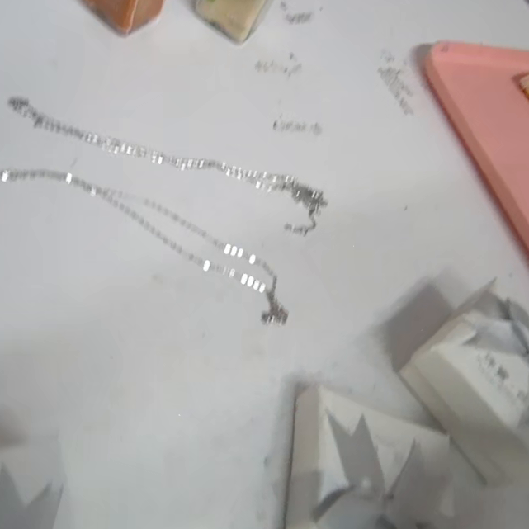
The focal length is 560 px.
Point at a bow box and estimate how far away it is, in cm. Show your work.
Position in the image: (373, 466)
Edges: (288, 491), (452, 507)
Apparent size = sqrt((452 - 288)^2 + (507 - 491)^2) = 165 px
Actual size: about 7.2 cm
Distance = focal length * actual size / apparent size = 560 * 7.2 / 165 = 24.4 cm
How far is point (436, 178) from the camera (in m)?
0.394
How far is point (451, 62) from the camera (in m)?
0.468
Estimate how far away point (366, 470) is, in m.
0.238
